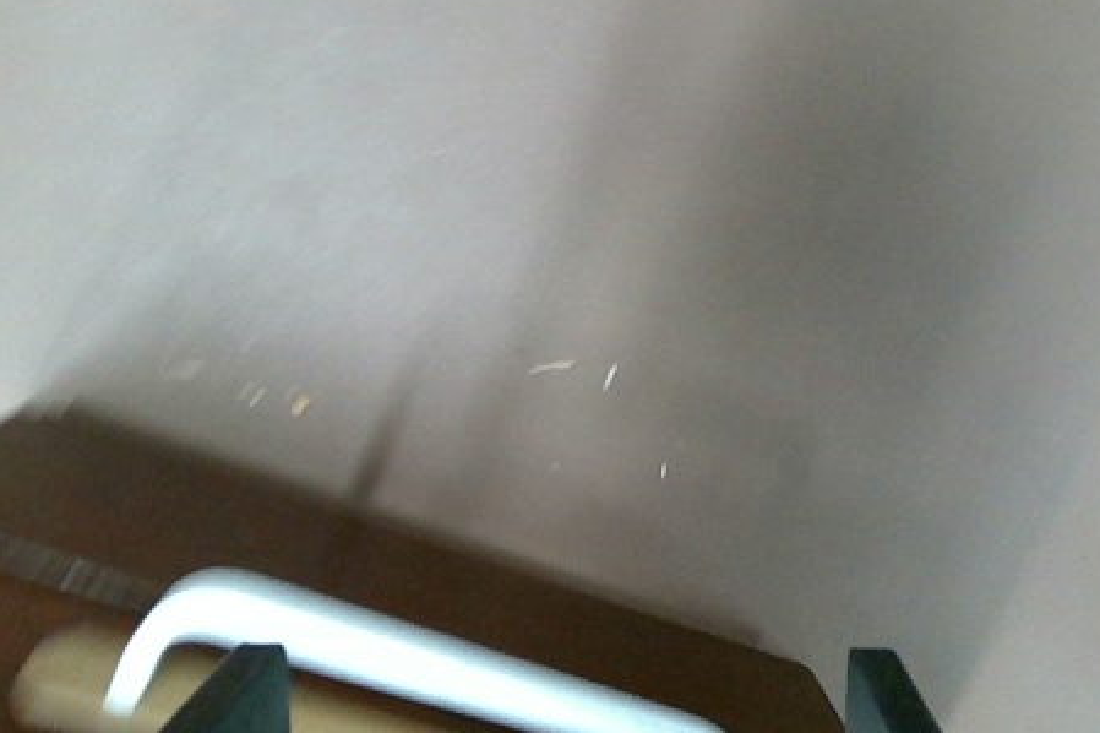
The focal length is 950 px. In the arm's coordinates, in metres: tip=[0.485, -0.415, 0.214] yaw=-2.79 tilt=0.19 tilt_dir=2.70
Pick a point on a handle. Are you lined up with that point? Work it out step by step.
Handle: at (221, 606)
Spot straight below the gripper: (530, 346)
Gap right in the image ≈ -0.078 m
Gap up in the image ≈ -0.018 m
Image right, in the arm's axes = (cos(yaw), sin(yaw)) = (cos(-2.79), sin(-2.79)) = (-0.939, -0.344)
Image up, in the arm's axes = (-sin(yaw), cos(yaw)) = (0.344, -0.939)
Move = gap right · image right + gap up · image up = -0.078 · (-0.939, -0.344) + (-0.018) · (0.344, -0.939) = (0.067, 0.044) m
Target = tip + move = (0.485, -0.415) + (0.067, 0.044) = (0.552, -0.371) m
Length of the move = √(0.067² + 0.044²) = 0.080 m
Lined up (within 0.02 m)? 0.080 ≥ 0.02, so no
